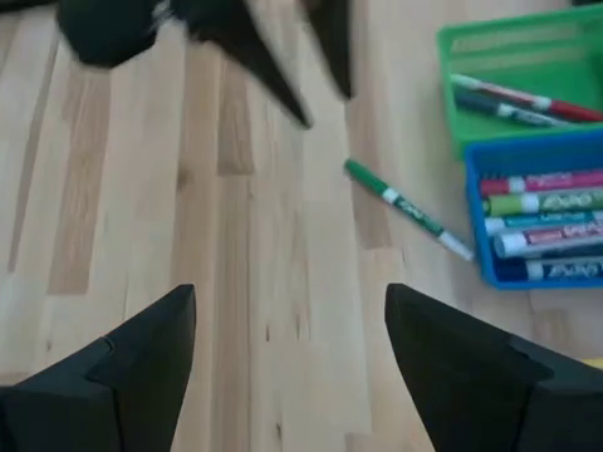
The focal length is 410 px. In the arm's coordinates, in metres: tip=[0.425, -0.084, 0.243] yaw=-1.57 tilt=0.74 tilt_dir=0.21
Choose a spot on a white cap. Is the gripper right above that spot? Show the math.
White cap: pixel (510, 244)
Spot straight below the gripper: (319, 355)
Error right in the image ≈ 0.146 m
Error up in the image ≈ 0.075 m
Image right, in the arm's axes = (cos(yaw), sin(yaw)) = (cos(-1.57), sin(-1.57)) = (0.001, -1.000)
Image up, in the arm's axes = (-sin(yaw), cos(yaw)) = (1.000, 0.001)
Move = error right × image right + error up × image up = 0.146 × (0.001, -1.000) + 0.075 × (1.000, 0.001) = (0.075, -0.146) m
Target = tip + move = (0.425, -0.084) + (0.075, -0.146) = (0.500, -0.230) m
Length of the move = √(0.075² + (-0.146)²) = 0.164 m
Lined up (within 0.02 m)? 0.164 ≥ 0.02, so no
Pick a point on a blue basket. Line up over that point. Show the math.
Blue basket: pixel (574, 150)
Spot straight below the gripper: (319, 355)
Error right in the image ≈ 0.201 m
Error up in the image ≈ 0.145 m
Image right, in the arm's axes = (cos(yaw), sin(yaw)) = (cos(-1.57), sin(-1.57)) = (0.001, -1.000)
Image up, in the arm's axes = (-sin(yaw), cos(yaw)) = (1.000, 0.001)
Move = error right × image right + error up × image up = 0.201 × (0.001, -1.000) + 0.145 × (1.000, 0.001) = (0.145, -0.201) m
Target = tip + move = (0.425, -0.084) + (0.145, -0.201) = (0.570, -0.285) m
Length of the move = √(0.145² + (-0.201)²) = 0.248 m
Lined up before moving (within 0.02 m)? 0.248 ≥ 0.02, so no
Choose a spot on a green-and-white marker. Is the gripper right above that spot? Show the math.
Green-and-white marker: pixel (359, 173)
Spot straight below the gripper: (319, 355)
Error right in the image ≈ 0.045 m
Error up in the image ≈ 0.160 m
Image right, in the arm's axes = (cos(yaw), sin(yaw)) = (cos(-1.57), sin(-1.57)) = (0.001, -1.000)
Image up, in the arm's axes = (-sin(yaw), cos(yaw)) = (1.000, 0.001)
Move = error right × image right + error up × image up = 0.045 × (0.001, -1.000) + 0.160 × (1.000, 0.001) = (0.160, -0.045) m
Target = tip + move = (0.425, -0.084) + (0.160, -0.045) = (0.585, -0.129) m
Length of the move = √(0.160² + (-0.045)²) = 0.166 m
Lined up (within 0.02 m)? 0.166 ≥ 0.02, so no
